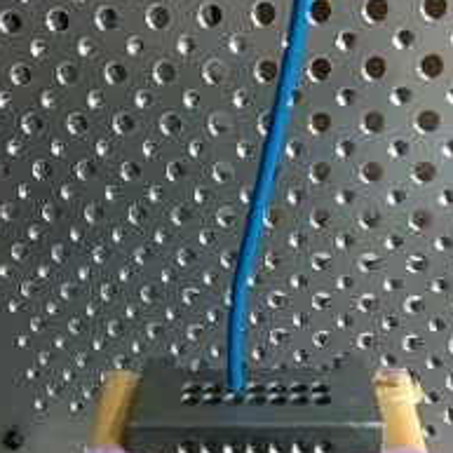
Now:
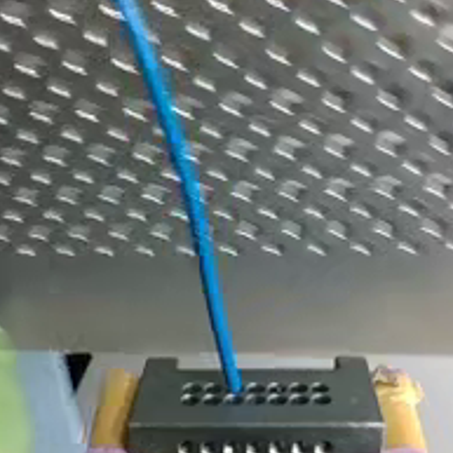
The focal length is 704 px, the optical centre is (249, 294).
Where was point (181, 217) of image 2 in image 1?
hidden
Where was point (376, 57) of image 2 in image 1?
out of view
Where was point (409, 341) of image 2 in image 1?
out of view
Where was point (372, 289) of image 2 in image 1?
out of view
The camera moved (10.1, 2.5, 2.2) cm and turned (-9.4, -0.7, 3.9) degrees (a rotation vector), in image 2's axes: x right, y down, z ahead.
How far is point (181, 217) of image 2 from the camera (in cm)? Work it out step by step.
Match in image 1: hidden, so can't triangulate
Depth ≈ 31.3 cm
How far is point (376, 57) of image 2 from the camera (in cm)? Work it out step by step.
Match in image 1: out of view, so can't triangulate
Depth ≈ 25.5 cm
